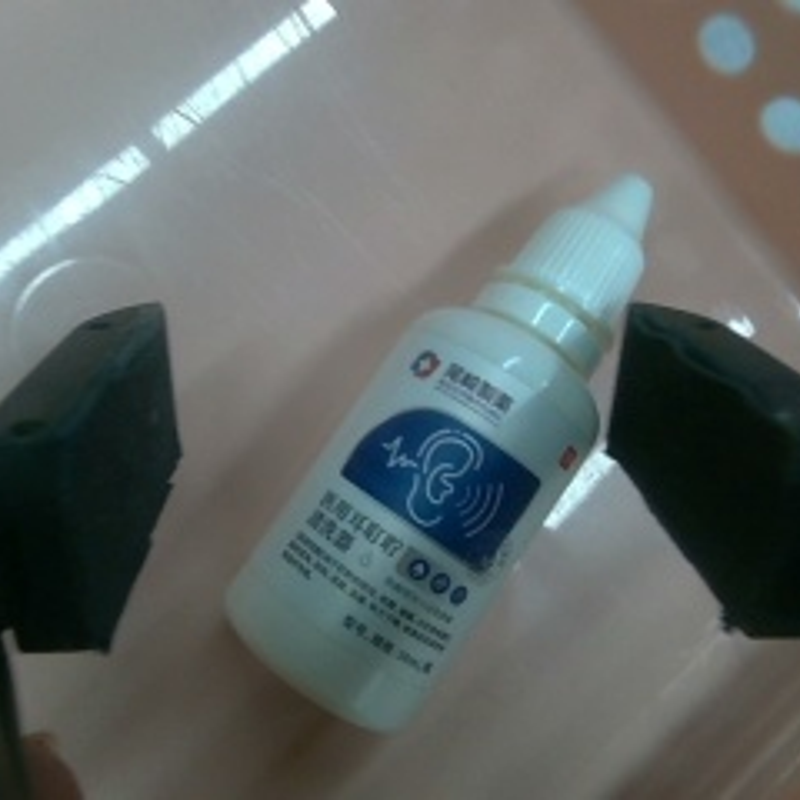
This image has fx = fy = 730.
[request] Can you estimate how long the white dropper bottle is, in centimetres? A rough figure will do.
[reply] 8 cm
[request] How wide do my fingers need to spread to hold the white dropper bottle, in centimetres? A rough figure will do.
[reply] 3 cm
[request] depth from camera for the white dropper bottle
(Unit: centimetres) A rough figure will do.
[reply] 9 cm
